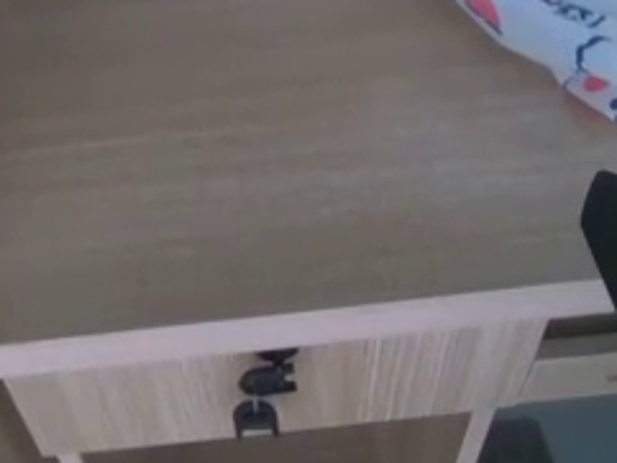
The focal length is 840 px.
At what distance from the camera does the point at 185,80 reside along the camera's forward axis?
48.6 cm

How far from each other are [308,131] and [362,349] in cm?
12.1

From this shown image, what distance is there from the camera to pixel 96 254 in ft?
1.340

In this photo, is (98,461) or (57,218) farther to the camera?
(98,461)

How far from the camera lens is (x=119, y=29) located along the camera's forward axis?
0.514 meters

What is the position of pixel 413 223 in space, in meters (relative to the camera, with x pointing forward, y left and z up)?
(0.427, -0.051, 0.004)

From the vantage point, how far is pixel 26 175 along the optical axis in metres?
0.438

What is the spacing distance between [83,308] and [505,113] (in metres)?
0.251

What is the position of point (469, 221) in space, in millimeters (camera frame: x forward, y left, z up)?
(429, -78, 5)

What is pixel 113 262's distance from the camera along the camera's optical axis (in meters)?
0.406

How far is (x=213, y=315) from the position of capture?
38.9cm

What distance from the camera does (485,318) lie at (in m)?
0.412

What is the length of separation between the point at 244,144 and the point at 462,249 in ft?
0.419

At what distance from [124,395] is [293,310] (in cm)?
11.4

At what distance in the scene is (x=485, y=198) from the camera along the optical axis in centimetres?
43.9

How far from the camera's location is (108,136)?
0.457 m

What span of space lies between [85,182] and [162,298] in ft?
0.285

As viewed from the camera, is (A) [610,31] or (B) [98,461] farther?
(B) [98,461]

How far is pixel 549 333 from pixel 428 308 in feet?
0.418

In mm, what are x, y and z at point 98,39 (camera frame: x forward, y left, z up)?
(507, 130, 119)
